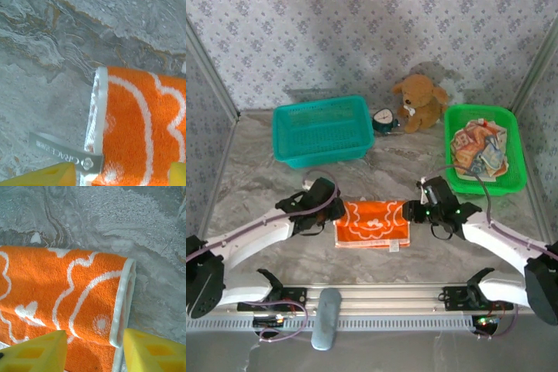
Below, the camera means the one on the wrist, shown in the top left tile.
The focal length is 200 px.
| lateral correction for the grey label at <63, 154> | Left |
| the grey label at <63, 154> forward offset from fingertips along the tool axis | 3.5 centimetres |
